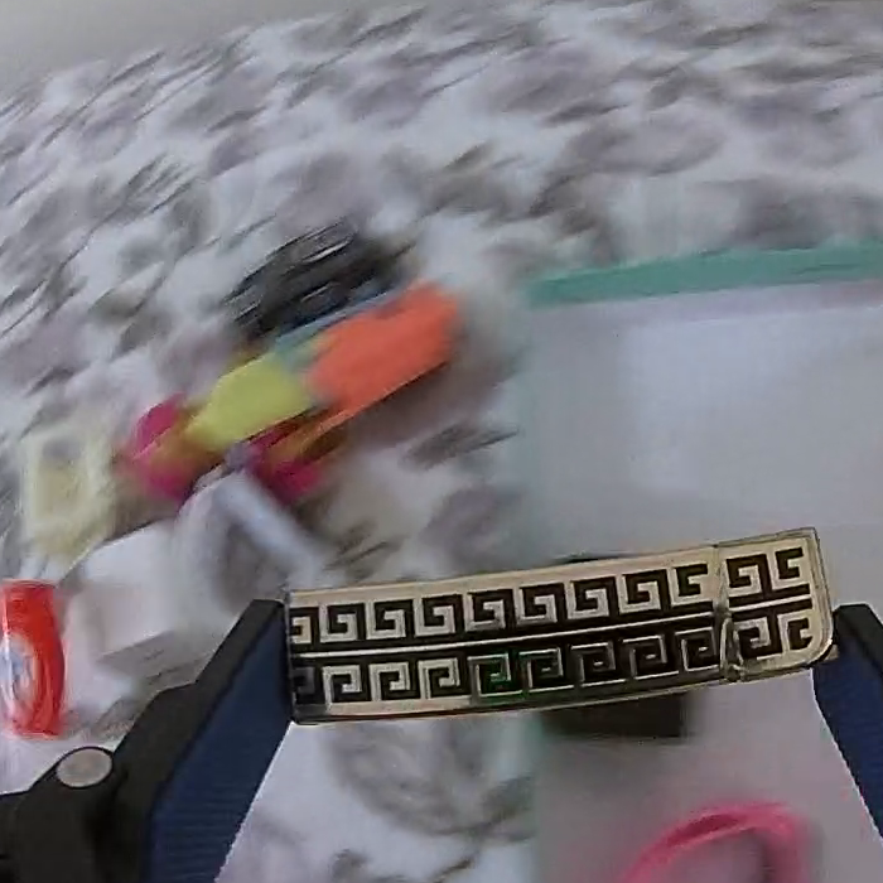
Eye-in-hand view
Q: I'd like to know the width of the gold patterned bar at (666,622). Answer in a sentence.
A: The breadth of the gold patterned bar at (666,622) is about 1.9cm.
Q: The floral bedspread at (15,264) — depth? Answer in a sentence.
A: The floral bedspread at (15,264) appears at a camera distance of 38.1cm.
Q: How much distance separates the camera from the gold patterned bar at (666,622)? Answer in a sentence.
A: The range from the camera to the gold patterned bar at (666,622) is 10.0cm.
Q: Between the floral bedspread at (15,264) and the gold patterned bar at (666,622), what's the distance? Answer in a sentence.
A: The estimated distance from the gold patterned bar at (666,622) to the floral bedspread at (15,264) is 45.2cm.
